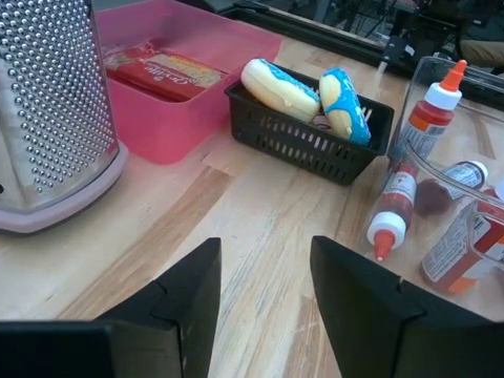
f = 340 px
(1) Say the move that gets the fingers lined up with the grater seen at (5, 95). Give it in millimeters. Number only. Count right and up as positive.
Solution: [-128, 44]
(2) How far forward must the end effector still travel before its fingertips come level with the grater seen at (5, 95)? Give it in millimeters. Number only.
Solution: 79
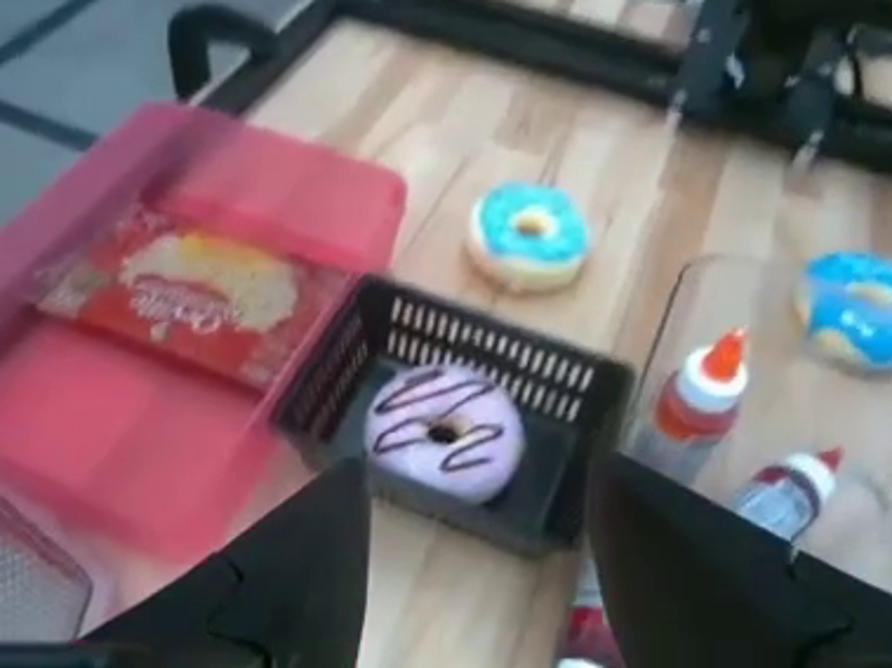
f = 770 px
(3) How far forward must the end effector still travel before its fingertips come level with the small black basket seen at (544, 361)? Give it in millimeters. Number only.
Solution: 292
